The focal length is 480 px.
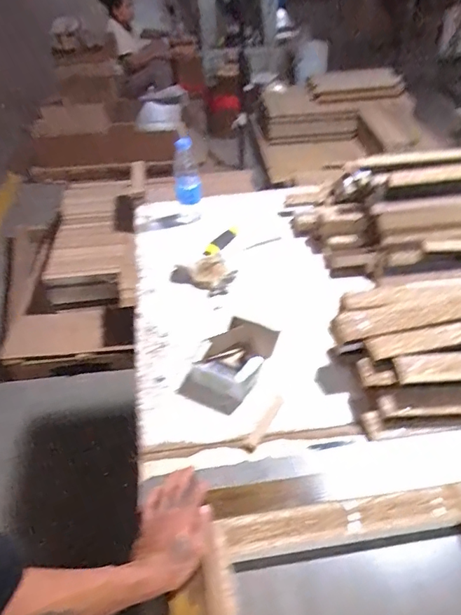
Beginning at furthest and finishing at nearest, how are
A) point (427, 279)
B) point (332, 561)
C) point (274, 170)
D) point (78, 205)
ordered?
point (274, 170), point (78, 205), point (427, 279), point (332, 561)

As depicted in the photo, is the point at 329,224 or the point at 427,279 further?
the point at 329,224

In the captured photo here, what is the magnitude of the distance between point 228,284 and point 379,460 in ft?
1.575

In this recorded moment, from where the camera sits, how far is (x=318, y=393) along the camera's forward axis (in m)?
0.841

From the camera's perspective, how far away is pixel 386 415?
0.758 metres

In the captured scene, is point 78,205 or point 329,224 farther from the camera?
point 78,205

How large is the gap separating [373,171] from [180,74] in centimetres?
179.6

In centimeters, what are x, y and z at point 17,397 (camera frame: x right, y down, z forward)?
(-80.2, 33.8, 182.3)

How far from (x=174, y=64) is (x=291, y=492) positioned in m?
2.338

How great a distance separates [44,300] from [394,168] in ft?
4.411

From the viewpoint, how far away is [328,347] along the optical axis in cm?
91.9

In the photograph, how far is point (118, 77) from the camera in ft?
7.647

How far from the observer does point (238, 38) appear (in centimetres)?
238.0

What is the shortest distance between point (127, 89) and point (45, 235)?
0.877m

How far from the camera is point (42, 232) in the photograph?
2156 millimetres

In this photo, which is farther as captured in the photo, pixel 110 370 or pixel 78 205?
pixel 78 205

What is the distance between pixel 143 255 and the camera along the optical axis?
1122 millimetres

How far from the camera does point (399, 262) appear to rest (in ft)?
3.239

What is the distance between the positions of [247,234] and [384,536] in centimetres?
73.3

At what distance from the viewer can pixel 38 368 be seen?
1.805 metres

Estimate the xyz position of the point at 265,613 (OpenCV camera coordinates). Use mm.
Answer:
(43, 372, 590)

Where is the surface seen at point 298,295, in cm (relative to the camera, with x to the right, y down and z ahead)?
(14.3, -2.6, 101.3)

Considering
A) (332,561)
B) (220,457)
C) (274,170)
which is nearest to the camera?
(332,561)
